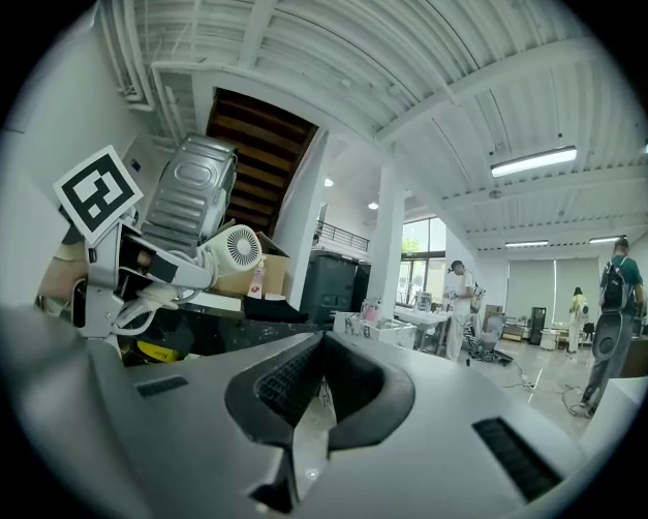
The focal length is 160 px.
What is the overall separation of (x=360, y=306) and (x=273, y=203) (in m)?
2.052

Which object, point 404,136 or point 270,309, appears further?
point 404,136

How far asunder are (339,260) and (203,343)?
4.458 feet

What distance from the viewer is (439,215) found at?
2.475 meters

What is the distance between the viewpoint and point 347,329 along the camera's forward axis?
1.052 meters

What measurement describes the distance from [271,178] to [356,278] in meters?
1.853

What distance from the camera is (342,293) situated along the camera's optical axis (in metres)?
1.620

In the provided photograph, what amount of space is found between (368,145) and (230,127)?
5.523 ft

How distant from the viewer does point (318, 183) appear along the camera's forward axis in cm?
142.9

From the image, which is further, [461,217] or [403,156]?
[461,217]

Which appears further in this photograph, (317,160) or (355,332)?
(317,160)

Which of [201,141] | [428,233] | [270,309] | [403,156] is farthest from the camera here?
[428,233]

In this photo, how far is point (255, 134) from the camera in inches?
59.57

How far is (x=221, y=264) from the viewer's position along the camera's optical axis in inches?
7.94

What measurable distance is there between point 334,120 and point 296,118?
0.526m

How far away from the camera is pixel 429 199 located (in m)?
2.207

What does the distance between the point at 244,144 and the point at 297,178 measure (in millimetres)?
951

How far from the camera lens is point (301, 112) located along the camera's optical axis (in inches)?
49.36

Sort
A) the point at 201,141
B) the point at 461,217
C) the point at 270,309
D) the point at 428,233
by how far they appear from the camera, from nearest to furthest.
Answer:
the point at 270,309 → the point at 201,141 → the point at 461,217 → the point at 428,233

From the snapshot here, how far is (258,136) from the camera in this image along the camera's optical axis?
60.33 inches

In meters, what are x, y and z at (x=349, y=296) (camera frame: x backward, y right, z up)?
(-1.669, 0.282, -0.403)

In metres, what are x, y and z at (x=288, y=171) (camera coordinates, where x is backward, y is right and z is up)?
(-1.983, -0.498, 1.240)

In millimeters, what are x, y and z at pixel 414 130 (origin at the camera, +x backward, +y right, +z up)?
(-1394, 1107, 1568)
